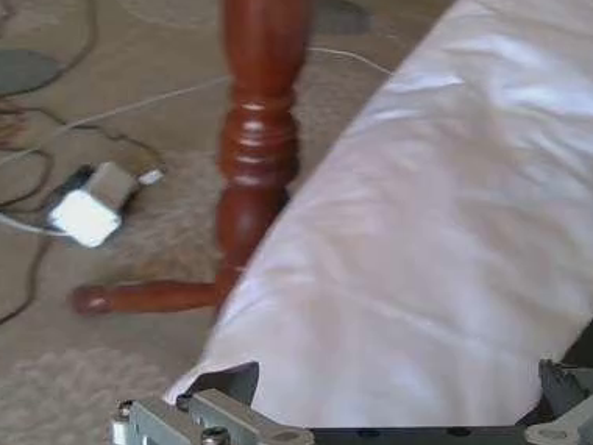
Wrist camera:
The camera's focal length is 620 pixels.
1. What's the range from the camera to the point at x=314, y=269?
36 cm
2. What's the range from the camera to the point at x=164, y=11?
209 cm
3. What's the range from the camera to the point at x=13, y=366?
103 cm
4. What's the range from the camera to the point at x=17, y=38?
183 cm
5. What's the range from the camera to the point at x=105, y=121?
157 cm
6. What's the range from the camera to the point at x=348, y=259?
37 cm
7. What's the z-distance of the point at x=88, y=414 from the camera?
97 cm
